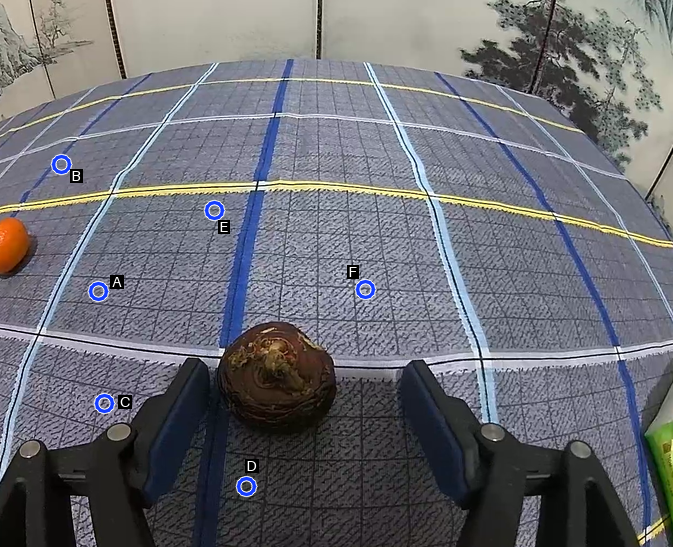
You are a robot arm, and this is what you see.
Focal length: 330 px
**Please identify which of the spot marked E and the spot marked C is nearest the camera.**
The spot marked C

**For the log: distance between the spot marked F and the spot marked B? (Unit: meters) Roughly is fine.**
~0.29 m

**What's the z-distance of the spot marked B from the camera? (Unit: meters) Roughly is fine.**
~0.21 m

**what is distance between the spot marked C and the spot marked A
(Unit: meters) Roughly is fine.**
~0.06 m

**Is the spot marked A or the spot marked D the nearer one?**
The spot marked D

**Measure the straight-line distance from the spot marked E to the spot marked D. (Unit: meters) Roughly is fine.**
~0.14 m

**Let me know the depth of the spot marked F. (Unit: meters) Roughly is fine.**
~0.15 m

